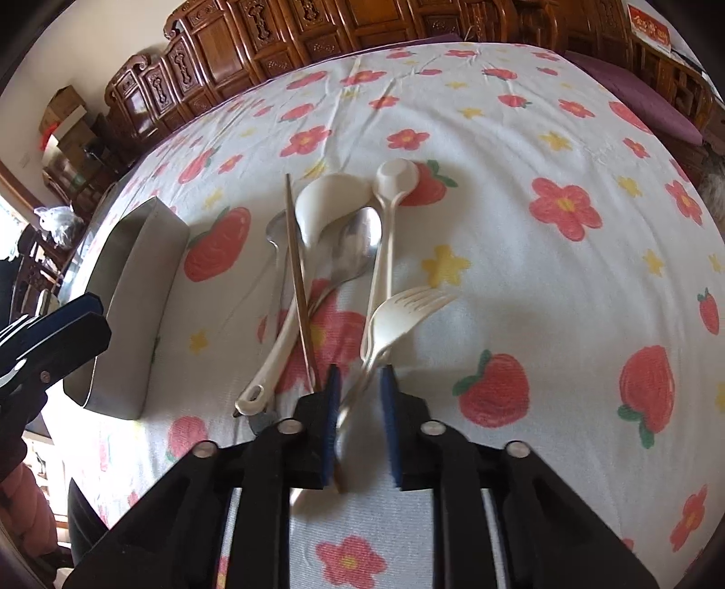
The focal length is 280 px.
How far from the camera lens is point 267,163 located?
25.1 centimetres

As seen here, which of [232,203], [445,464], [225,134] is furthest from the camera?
[225,134]

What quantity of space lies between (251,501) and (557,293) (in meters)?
0.15

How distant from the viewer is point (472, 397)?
0.376 feet

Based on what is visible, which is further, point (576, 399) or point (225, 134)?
point (225, 134)

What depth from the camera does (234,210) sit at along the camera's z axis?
0.23 meters

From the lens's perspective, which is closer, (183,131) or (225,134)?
(225,134)

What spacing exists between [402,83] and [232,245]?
0.932ft

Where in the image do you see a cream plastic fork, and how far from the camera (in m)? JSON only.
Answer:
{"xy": [403, 313], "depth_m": 0.118}

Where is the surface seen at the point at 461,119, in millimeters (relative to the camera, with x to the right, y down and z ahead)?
(92, -169, 200)

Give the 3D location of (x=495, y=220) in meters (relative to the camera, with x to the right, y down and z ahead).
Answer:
(0.081, -0.051, 0.149)

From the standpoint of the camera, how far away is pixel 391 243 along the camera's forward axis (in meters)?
0.15

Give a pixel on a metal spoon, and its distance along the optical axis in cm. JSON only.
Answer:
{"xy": [358, 249], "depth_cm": 15.5}

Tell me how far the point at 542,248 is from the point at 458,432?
0.387 ft

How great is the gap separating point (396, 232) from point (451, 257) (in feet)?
0.12

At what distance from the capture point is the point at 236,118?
379 millimetres

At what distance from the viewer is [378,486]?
10.9 centimetres

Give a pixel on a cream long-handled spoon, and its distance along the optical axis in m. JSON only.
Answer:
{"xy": [384, 245], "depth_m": 0.150}

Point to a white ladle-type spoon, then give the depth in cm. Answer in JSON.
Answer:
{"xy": [326, 204], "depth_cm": 16.1}

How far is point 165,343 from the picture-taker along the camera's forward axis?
0.614ft

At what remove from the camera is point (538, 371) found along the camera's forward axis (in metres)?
0.11
